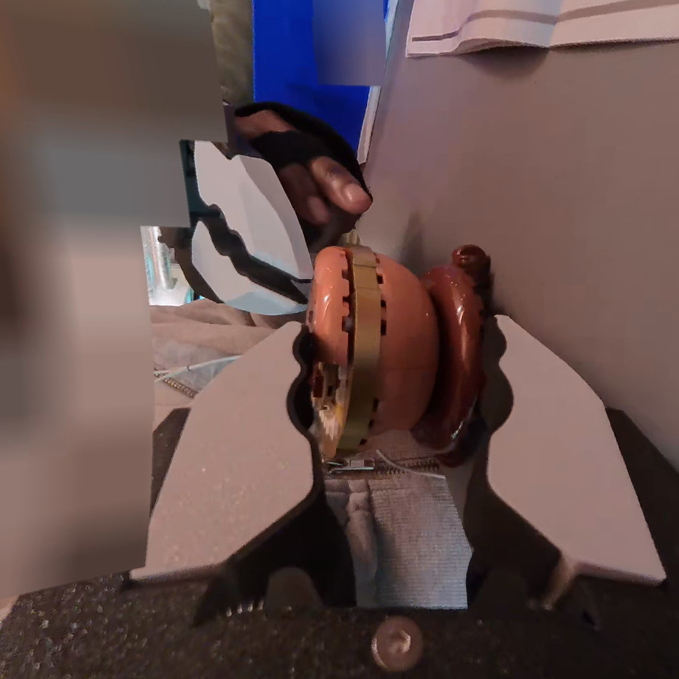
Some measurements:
1. does the surface at <609, 677> sit closer to the lens than the surface at <284, 3> does
Yes.
2. Tell me the distance from the viewpoint to the surface at <174, 398>.
About 315 millimetres.
3. At what distance from the camera does the surface at <310, 421> appear?
About 114 millimetres.
4. the depth at the surface at <267, 158>?
About 194 millimetres.
5. What's the distance from my viewpoint to the surface at <322, 202>?
About 192 millimetres.
6. How far does the camera sit from the surface at <606, 229>?
About 107 millimetres.
